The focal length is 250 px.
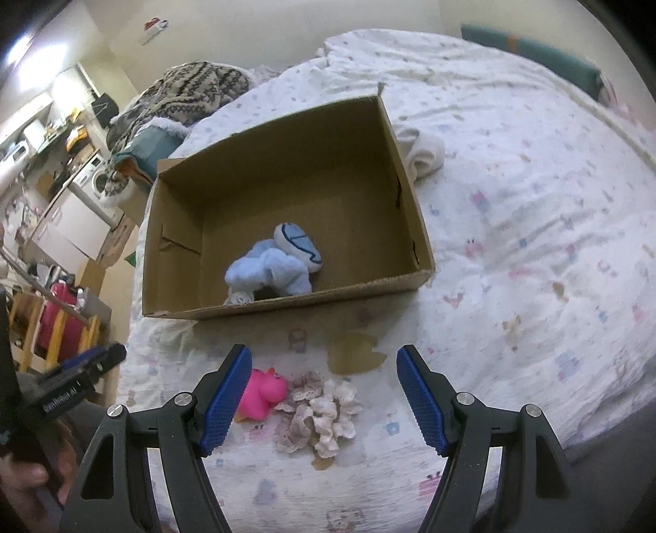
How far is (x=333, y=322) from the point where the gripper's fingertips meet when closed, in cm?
12.4

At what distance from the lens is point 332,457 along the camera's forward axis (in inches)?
6.74

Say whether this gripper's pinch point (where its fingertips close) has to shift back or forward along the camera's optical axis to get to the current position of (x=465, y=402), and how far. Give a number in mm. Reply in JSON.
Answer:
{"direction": "back", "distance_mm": 60}

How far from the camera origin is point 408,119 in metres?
0.409

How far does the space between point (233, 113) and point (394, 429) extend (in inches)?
36.32

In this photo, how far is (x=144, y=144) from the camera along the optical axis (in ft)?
1.477

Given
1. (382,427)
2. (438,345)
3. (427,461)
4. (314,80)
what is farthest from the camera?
(314,80)

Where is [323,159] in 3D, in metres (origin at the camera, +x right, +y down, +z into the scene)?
(-0.003, -0.157, 0.290)

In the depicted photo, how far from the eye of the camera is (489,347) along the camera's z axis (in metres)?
0.178

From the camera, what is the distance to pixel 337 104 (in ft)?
0.664

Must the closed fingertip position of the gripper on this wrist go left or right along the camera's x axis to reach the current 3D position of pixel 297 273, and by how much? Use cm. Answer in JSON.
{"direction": "left", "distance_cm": 2.8}

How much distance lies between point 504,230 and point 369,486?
0.972ft

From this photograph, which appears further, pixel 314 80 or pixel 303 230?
pixel 314 80

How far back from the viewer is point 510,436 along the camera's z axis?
5.6cm

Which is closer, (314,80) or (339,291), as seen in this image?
(339,291)

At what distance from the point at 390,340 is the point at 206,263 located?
26.4cm

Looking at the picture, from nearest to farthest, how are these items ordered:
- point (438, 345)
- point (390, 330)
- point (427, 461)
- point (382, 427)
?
point (427, 461), point (382, 427), point (438, 345), point (390, 330)

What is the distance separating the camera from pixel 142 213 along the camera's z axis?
775 mm

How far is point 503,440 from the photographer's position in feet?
0.186

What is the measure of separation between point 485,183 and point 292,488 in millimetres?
405

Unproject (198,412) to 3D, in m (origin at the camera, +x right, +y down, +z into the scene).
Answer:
(-0.042, 0.042, 0.068)

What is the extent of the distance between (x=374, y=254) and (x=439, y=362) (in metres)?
0.132

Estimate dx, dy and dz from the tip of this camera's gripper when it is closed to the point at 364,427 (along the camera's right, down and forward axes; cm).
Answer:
(3.1, 8.2, 5.4)

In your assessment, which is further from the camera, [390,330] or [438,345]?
[390,330]

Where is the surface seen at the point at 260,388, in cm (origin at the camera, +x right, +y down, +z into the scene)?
(-5.8, 9.2, 20.7)

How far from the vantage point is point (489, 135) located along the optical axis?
0.317 metres

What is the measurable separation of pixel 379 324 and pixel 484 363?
105 millimetres
